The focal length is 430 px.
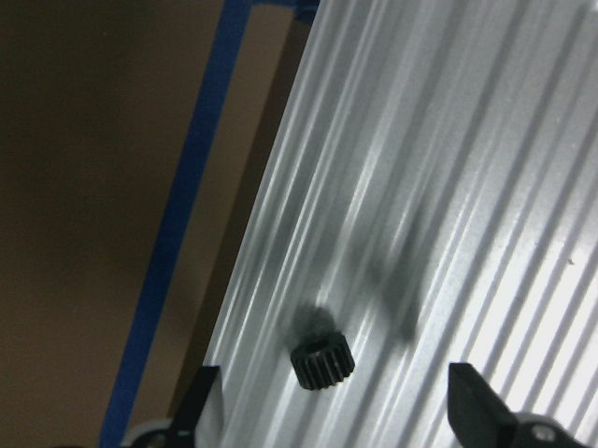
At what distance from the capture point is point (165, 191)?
0.16 metres

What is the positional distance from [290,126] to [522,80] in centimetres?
8.4

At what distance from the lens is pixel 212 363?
16.9 cm

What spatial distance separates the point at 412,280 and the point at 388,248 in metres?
0.01

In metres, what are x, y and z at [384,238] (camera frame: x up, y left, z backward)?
(-0.005, -0.031, -0.163)

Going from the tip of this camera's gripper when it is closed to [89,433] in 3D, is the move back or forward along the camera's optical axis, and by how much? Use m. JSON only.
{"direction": "forward", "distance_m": 0.019}

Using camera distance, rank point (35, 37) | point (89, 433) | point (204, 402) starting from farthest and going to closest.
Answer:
point (89, 433) → point (35, 37) → point (204, 402)

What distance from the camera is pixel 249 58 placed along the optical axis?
0.16 m

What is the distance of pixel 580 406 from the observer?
16.9 cm

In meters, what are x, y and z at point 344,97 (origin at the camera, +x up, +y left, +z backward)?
(0.046, -0.016, -0.156)

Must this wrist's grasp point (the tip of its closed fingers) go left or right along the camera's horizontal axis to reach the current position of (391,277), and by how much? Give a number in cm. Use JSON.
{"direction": "right", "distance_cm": 2.2}

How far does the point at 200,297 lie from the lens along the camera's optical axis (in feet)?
0.56

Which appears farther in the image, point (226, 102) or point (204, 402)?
point (226, 102)

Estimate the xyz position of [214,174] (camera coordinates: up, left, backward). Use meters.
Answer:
(0.019, 0.032, -0.162)

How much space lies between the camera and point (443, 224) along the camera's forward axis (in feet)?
0.53

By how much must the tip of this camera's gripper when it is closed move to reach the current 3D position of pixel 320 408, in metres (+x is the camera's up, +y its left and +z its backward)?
(-0.016, 0.004, -0.013)

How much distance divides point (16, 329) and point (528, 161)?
208mm

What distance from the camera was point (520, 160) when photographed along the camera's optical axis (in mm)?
158

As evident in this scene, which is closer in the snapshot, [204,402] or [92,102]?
[204,402]

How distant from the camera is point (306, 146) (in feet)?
0.52

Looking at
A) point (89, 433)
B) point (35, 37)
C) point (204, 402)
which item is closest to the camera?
point (204, 402)

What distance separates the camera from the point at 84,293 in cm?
17.1

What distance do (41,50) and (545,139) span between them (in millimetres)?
186

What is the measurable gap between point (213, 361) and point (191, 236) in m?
0.05

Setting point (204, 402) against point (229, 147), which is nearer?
point (204, 402)

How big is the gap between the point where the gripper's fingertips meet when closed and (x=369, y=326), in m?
0.03

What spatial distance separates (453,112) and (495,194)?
1.33 inches
